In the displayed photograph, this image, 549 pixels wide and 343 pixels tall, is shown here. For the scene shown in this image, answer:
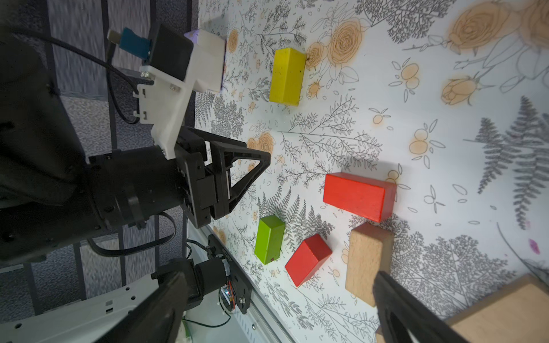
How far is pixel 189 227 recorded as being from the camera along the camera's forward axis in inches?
25.86

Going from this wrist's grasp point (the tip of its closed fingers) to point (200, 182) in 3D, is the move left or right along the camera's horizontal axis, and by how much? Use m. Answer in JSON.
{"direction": "left", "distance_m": 0.062}

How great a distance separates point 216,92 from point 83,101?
0.296 m

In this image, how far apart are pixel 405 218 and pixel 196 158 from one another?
0.615 ft

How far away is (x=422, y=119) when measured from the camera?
16.2 centimetres

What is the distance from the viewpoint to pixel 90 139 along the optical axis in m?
0.456

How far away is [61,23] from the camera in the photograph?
0.381m

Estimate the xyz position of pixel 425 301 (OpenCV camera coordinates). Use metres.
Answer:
(0.129, 0.105, 0.167)

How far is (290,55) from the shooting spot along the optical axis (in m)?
0.233

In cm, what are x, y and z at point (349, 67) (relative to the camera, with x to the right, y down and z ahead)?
(7.7, -10.6, 20.6)

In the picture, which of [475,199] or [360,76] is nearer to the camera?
[475,199]

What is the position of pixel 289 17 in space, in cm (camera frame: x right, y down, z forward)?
(1.7, -19.9, 26.4)

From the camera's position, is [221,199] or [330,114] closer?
[221,199]

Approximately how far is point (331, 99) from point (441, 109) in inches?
4.08

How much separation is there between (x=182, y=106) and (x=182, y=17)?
524mm

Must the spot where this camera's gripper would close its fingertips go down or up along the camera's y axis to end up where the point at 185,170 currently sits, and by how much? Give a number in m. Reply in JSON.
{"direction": "up", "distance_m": 0.052}

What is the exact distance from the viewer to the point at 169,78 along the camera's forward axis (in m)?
0.142

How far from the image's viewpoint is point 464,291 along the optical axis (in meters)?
0.148

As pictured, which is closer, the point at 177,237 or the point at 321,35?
the point at 321,35

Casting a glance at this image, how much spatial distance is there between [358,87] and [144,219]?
0.762ft

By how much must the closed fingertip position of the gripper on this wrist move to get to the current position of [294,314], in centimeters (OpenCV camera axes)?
(2.6, 15.1, 19.8)

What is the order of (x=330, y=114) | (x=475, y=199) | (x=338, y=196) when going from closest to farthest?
1. (x=475, y=199)
2. (x=338, y=196)
3. (x=330, y=114)

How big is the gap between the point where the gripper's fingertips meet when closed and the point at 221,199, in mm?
97

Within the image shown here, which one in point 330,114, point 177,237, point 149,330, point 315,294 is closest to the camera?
point 149,330

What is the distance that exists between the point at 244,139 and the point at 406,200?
0.278 m

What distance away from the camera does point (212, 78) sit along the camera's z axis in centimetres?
40.1

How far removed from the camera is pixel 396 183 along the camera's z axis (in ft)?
0.588
